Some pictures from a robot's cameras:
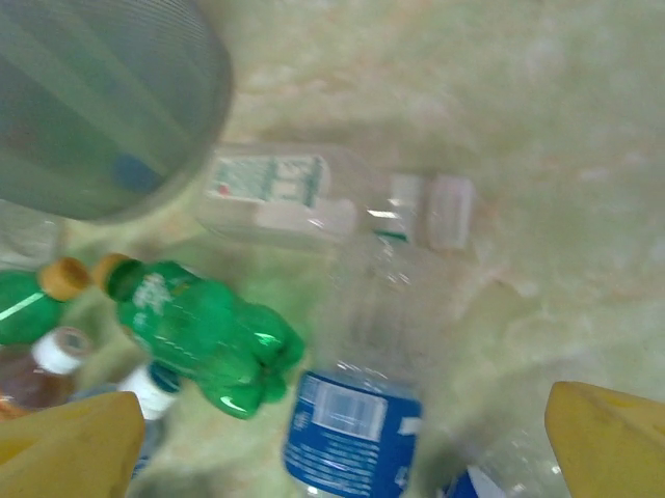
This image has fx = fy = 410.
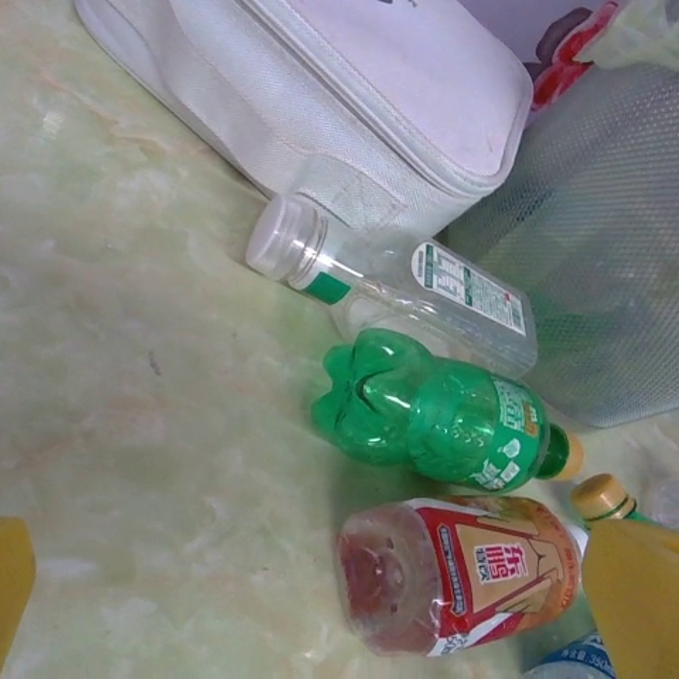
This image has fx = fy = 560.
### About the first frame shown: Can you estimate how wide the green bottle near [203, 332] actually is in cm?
5.6cm

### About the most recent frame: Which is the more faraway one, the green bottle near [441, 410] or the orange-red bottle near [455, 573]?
the green bottle

